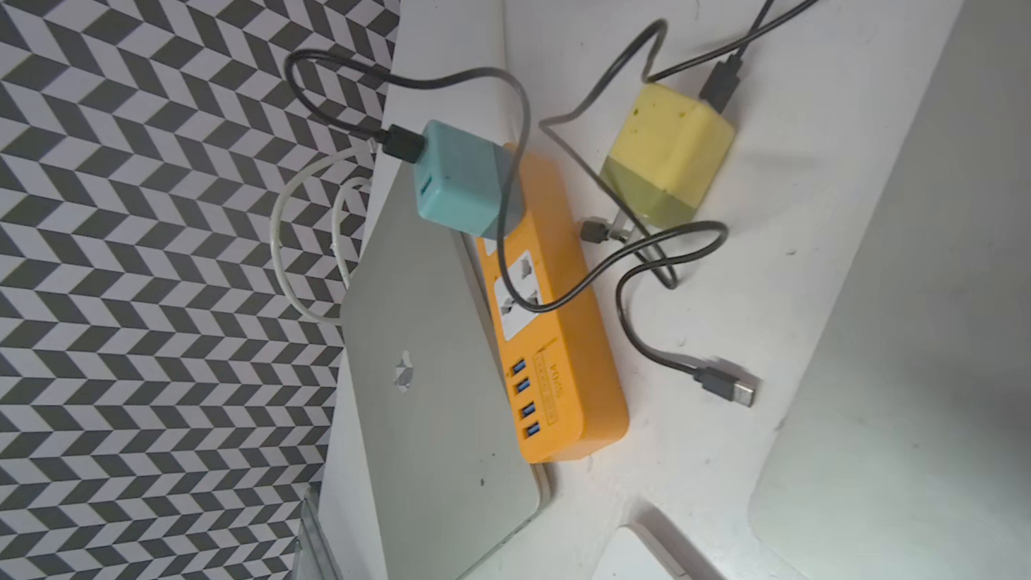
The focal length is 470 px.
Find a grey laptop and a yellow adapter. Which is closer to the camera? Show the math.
Grey laptop: at (456, 484), depth ≈ 29.9 cm
Yellow adapter: at (672, 143), depth ≈ 18.6 cm
Depths: 18.6 < 29.9
Answer: yellow adapter
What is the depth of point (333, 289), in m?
0.556
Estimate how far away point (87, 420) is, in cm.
48.1
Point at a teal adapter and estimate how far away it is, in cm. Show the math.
Position in the image: (461, 169)
Endpoints: (414, 164), (524, 203)
Size in the image = √((524 - 414)² + (203 - 164)²) = 117 px
Real size ≈ 5.7 cm
Depth = focal length × real size / size in the image = 470 × 5.7 / 117 = 22.9 cm
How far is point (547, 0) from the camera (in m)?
0.273
